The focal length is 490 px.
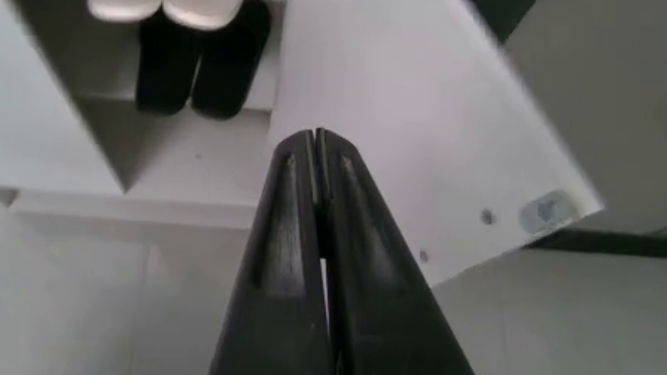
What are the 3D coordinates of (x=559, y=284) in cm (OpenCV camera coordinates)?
(50.0, 21.7, 115.1)

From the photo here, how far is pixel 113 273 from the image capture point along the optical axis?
1011 mm

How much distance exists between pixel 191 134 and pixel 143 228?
0.842 feet

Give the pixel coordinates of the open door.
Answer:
(402, 100)

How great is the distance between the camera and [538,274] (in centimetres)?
115.2

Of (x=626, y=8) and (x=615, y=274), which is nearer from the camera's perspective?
(x=626, y=8)

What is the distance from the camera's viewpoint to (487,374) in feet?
3.464

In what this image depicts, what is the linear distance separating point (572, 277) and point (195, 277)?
842mm

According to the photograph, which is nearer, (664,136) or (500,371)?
(664,136)

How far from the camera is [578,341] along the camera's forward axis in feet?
3.650

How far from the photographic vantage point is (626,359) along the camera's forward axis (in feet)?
3.652

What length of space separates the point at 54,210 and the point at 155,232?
24.4 centimetres

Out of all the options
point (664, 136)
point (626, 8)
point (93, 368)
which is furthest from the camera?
point (93, 368)

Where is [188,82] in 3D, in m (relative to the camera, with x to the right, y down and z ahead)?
(-0.213, -0.154, 0.689)

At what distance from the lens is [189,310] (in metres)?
1.023

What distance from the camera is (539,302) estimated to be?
113.5 cm

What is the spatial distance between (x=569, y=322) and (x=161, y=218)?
3.032 ft

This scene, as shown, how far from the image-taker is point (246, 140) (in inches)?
36.93
